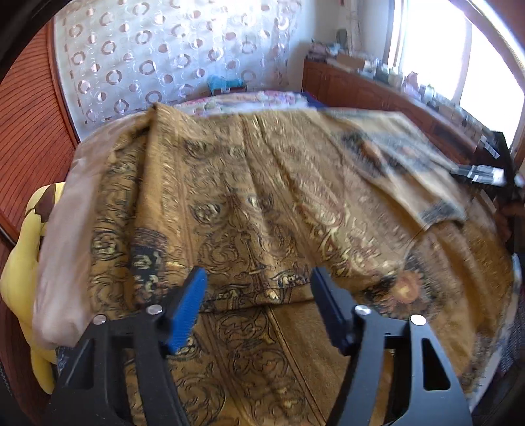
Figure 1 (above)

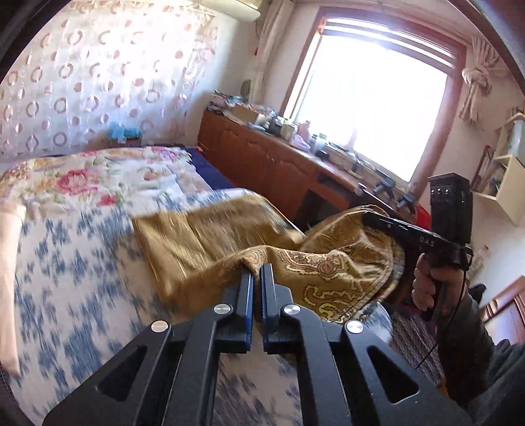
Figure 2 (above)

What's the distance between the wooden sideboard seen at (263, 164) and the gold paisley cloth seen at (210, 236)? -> I'd say 132.1 cm.
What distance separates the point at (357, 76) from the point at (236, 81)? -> It comes to 133.3 cm.
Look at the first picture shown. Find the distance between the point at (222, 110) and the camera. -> Looks like 94.5 cm.
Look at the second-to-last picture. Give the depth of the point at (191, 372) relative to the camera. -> Around 8.5 cm.
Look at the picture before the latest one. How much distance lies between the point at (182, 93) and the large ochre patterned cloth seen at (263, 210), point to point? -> Around 187.4 cm, point to point.
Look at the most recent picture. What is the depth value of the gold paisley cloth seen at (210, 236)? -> Around 32.3 cm.
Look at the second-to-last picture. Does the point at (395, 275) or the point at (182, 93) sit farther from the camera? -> That would be the point at (182, 93).
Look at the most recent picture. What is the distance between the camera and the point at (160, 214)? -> Its depth is about 29.4 cm.
